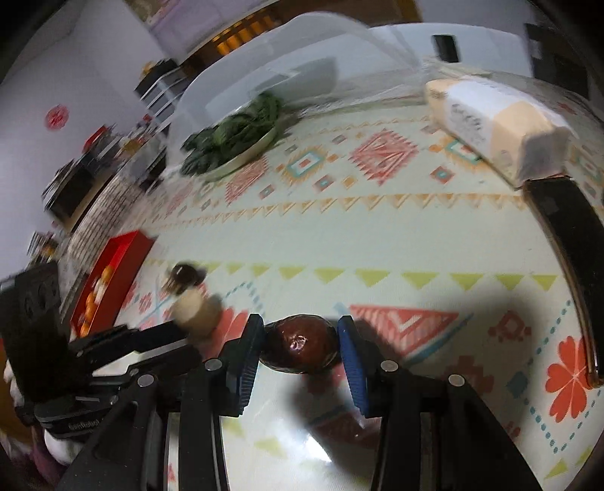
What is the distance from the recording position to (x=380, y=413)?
0.063 m

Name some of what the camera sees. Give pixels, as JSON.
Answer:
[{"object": "red tray", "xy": [113, 264]}]

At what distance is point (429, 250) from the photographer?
0.134 meters

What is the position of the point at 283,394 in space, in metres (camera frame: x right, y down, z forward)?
(-0.009, 0.081, 0.124)

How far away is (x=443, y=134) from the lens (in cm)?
18.8

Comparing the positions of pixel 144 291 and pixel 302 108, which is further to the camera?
pixel 302 108

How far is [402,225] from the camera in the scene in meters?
0.153

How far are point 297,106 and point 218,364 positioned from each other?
396 mm

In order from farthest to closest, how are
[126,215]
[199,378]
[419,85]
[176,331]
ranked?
[126,215], [419,85], [176,331], [199,378]

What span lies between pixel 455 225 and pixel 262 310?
0.499 feet

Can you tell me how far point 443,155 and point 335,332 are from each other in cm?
18.9

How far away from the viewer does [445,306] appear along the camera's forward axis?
11.1cm

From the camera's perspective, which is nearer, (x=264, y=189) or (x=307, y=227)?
(x=307, y=227)

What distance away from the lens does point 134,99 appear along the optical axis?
1272 mm

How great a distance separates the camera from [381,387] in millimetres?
70

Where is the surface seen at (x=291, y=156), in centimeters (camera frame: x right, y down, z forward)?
(-0.9, -13.6, 28.3)

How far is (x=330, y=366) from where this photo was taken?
12.3cm

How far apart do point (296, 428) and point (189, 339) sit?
12.2 cm
